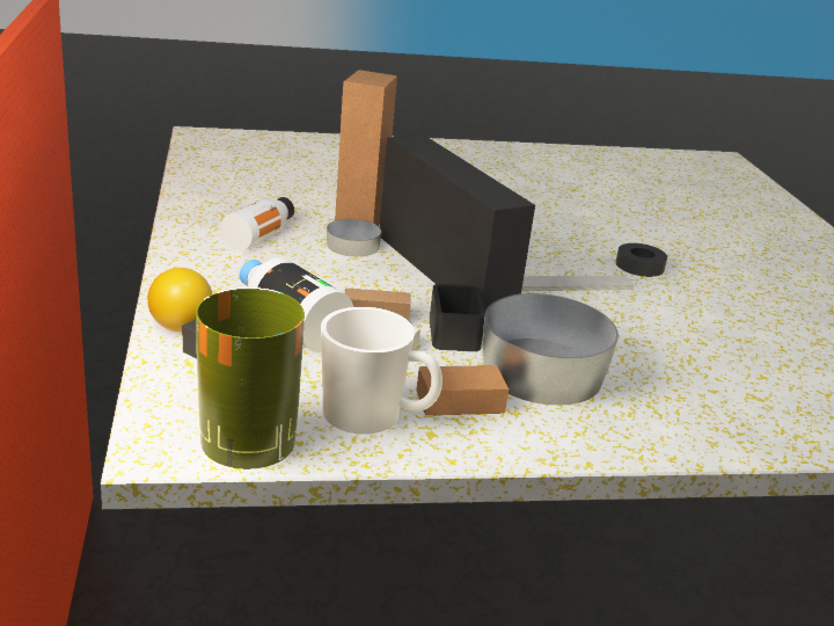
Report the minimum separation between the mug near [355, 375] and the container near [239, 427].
3 cm.
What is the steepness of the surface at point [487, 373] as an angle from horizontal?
0°.
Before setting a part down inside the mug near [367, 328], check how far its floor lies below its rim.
9 cm.
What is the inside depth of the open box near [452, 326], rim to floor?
4 cm.
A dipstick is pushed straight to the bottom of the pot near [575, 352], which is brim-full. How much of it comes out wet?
5 cm.
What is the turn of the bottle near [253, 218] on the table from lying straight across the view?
62°.
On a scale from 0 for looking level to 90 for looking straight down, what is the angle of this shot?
28°.
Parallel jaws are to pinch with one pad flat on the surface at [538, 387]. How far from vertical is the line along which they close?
83°.
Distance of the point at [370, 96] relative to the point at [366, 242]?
18 cm.
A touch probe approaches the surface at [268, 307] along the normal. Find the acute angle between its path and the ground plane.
0°.
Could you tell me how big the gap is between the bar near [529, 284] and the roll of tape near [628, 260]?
2 cm.
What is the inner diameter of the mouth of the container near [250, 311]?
9 cm.
